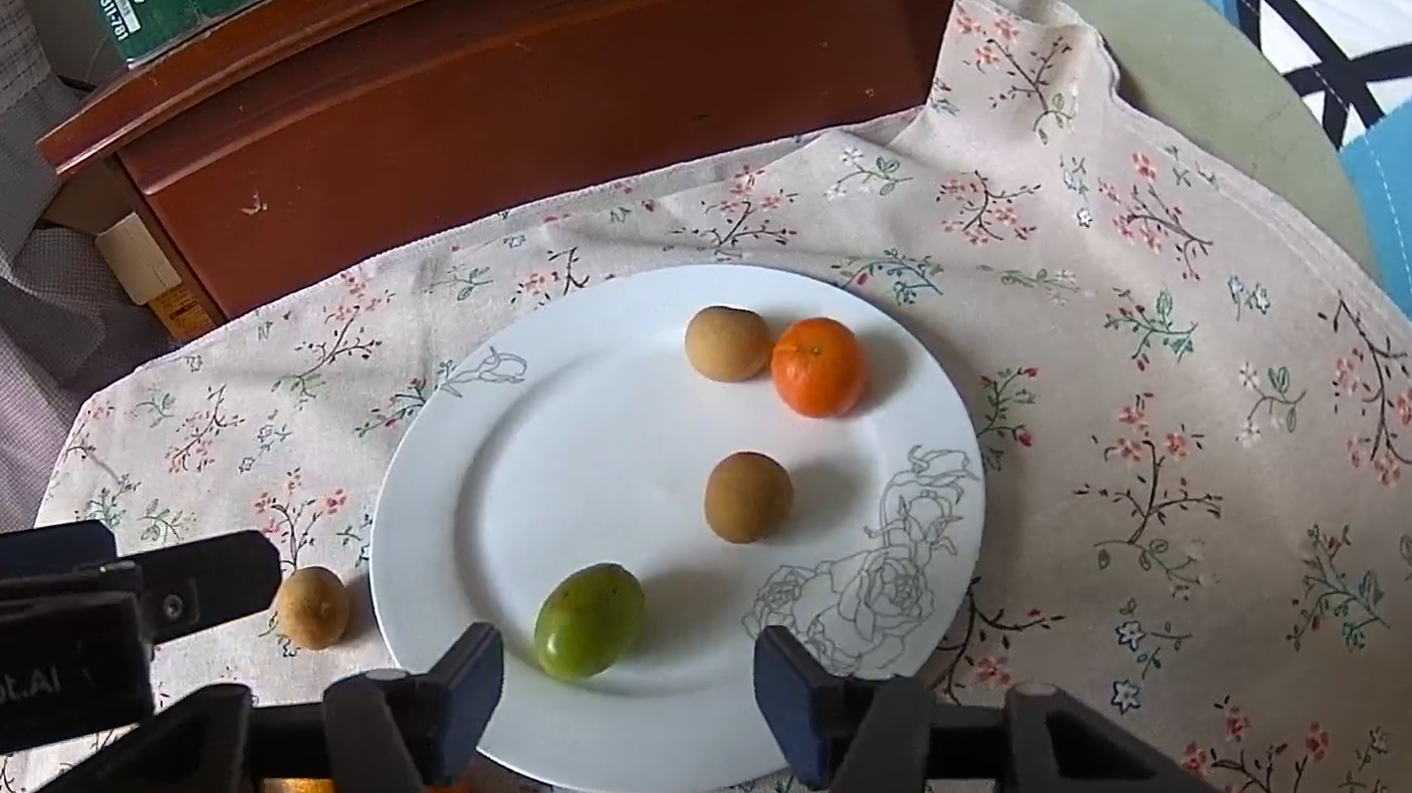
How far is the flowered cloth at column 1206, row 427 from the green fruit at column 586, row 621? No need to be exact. 23 centimetres
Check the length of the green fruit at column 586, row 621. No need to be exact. 4 centimetres
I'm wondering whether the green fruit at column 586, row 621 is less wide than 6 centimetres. yes
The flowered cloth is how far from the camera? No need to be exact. 21 centimetres
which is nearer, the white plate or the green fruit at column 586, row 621 the green fruit
